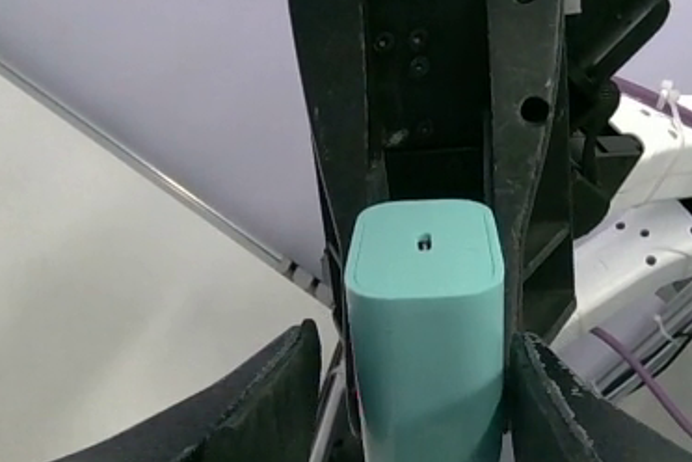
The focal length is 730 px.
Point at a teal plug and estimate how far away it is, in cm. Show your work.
Position in the image: (426, 280)
Edges: (352, 347), (503, 343)
Apparent span = √((503 - 352)² + (347 - 343)²) = 151 px
Physical span ≈ 2.6 cm
Depth = focal length × physical span / apparent span = 730 × 2.6 / 151 = 12.6 cm
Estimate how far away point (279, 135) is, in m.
0.76
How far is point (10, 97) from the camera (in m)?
0.65
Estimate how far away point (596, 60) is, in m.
0.29
